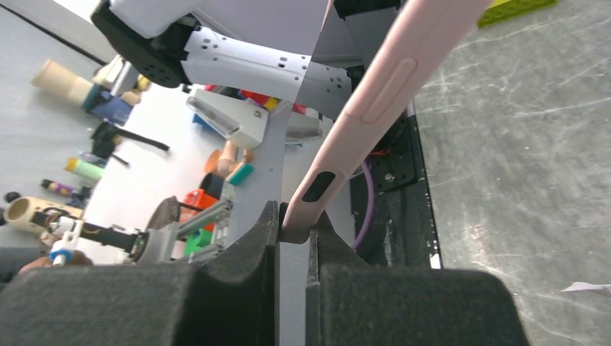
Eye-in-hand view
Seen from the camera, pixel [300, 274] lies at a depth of 51 cm.
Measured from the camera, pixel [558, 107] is 34 cm away.
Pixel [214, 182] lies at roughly 251 cm from the camera.
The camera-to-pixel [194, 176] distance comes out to 268 cm.
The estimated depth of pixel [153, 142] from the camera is 259 cm.
